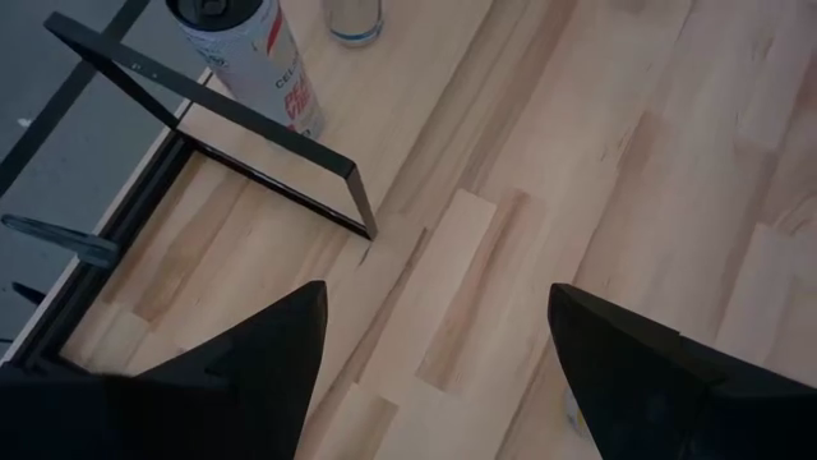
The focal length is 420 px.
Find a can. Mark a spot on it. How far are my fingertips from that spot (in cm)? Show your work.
Where the fingertips would meet: at (449, 306), depth ≈ 11.0 cm
Can: at (236, 30), depth ≈ 21.6 cm
Ahead = object depth - fingertip depth = 21.6 - 11.0 = 10.6 cm
Right of the fingertips ≈ -10.2 cm
Down from the fingertips ≈ -12.7 cm
Straight-line distance = √(ahead² + right² + down²) = √(10.6² + (-10.2)² + (-12.7)²) = 19.4 cm
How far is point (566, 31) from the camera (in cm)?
44.5
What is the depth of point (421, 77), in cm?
38.2
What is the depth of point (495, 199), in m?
0.40
